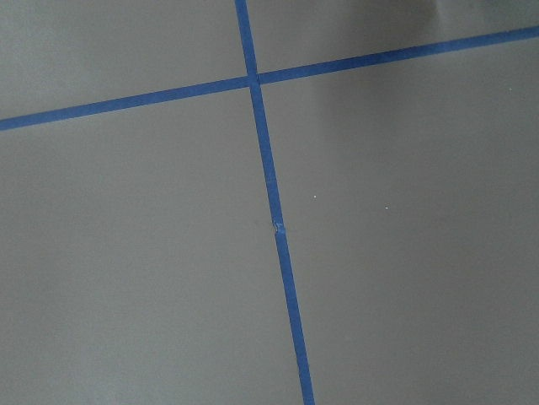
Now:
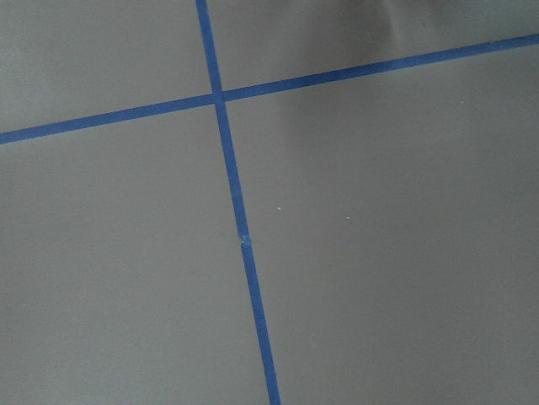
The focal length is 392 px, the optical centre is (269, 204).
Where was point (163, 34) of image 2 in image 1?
[199, 13]
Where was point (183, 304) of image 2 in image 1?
[214, 291]
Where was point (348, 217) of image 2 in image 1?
[386, 206]
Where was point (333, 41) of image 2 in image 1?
[375, 22]
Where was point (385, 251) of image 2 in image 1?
[424, 243]
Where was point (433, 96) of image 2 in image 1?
[479, 81]
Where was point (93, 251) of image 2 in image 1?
[124, 236]
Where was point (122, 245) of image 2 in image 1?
[154, 231]
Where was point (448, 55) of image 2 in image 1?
[496, 38]
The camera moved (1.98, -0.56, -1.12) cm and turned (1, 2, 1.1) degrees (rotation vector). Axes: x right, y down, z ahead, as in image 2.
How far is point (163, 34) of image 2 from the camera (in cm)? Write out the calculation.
Match in image 1: (199, 13)
Lens distortion: small
With the camera's turn undone = (199, 13) rotated by (-1, -2, -1.1) degrees = (182, 22)
Disparity in x = 182 - 163 = 19 px
Pixels from centre = 182 - 269 = -87 px
Depth = (focal length × move right - pixels from centre × move ahead) / disparity = (392 × 1.98 - (-87) × (-1.12)) / 19 = (776.16 - 97.44) / 19 = 678.72 / 19 = 35.7 cm
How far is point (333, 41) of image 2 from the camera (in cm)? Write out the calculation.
Match in image 1: (375, 22)
Lens distortion: small
With the camera's turn undone = (375, 22) rotated by (-1, -2, -1.1) degrees = (356, 30)
Disparity in x = 356 - 333 = 23 px
Pixels from centre = 356 - 269 = 87 px
Depth = (focal length × move right - pixels from centre × move ahead) / disparity = (392 × 1.98 - 87 × (-1.12)) / 23 = (776.16 - (-97.44)) / 23 = 873.6 / 23 = 38.0 cm
